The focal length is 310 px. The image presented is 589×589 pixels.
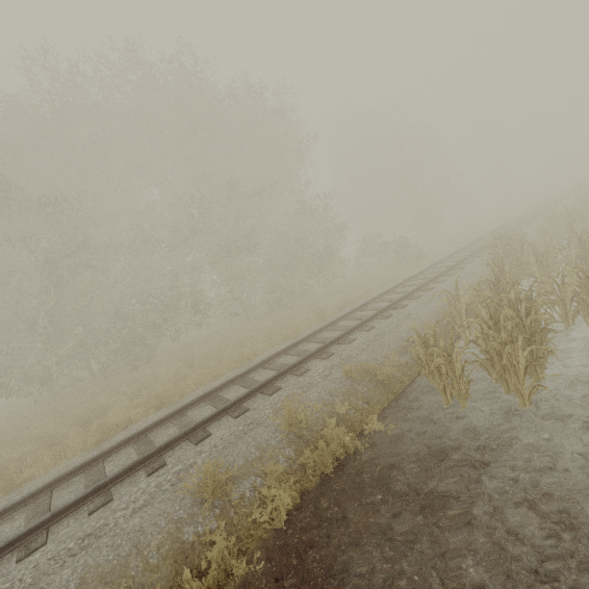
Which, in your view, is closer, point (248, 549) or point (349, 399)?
point (248, 549)

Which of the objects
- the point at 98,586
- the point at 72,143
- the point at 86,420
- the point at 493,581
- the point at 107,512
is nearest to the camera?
the point at 493,581

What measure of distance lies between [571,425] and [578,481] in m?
1.17

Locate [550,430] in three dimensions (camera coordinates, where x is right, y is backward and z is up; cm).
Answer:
(404, -494, -215)

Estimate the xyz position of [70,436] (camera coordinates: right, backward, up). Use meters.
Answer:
(-7.80, -10.67, -4.95)

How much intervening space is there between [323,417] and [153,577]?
11.9 feet

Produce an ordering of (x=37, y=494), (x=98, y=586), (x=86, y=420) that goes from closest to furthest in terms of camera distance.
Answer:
1. (x=98, y=586)
2. (x=37, y=494)
3. (x=86, y=420)

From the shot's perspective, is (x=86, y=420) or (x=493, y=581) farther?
(x=86, y=420)

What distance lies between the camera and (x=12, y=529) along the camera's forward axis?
567 cm

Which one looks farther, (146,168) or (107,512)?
(146,168)

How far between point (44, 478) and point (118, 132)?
19.5 metres

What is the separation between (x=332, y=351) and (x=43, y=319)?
52.5 feet

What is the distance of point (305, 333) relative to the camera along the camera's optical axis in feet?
41.8

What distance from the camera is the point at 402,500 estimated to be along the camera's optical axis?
452 cm

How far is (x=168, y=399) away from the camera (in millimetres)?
10196

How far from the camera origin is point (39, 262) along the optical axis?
14105mm

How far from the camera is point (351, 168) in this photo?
34.9 metres

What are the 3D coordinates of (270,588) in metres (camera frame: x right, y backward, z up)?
(-0.30, -3.90, -3.70)

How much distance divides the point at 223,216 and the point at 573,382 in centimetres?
1767

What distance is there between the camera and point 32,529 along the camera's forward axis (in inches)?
205
